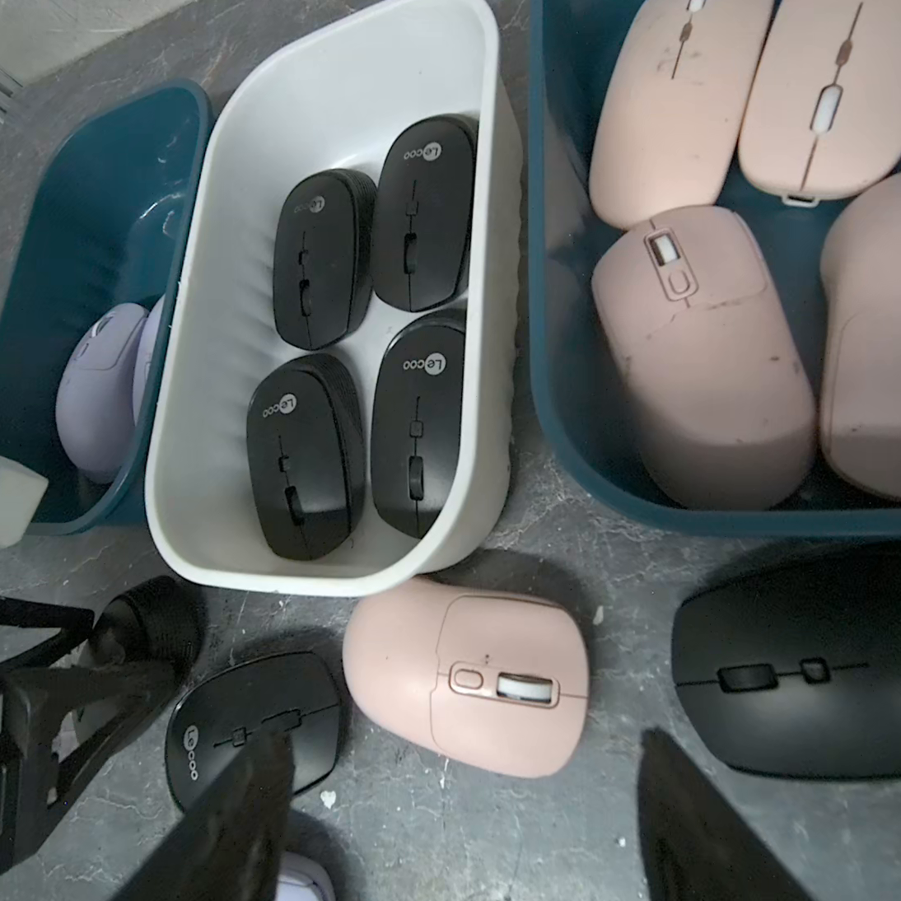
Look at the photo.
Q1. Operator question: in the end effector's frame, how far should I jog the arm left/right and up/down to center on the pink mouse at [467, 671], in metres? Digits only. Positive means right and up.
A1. (-0.001, -0.070)

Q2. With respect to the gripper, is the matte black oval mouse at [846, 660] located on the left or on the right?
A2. right

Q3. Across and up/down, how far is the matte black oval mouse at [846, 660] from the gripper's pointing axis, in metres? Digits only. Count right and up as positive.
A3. (0.106, -0.034)

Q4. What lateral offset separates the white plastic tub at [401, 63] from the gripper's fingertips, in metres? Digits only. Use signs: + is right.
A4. -0.035

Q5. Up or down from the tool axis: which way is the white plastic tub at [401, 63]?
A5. up

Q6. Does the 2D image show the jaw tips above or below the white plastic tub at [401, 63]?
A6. below

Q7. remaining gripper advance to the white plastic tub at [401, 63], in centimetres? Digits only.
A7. 25.1

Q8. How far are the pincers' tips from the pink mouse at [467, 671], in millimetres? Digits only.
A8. 105

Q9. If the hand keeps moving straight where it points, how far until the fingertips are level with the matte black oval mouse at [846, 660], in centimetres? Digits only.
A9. 5.1

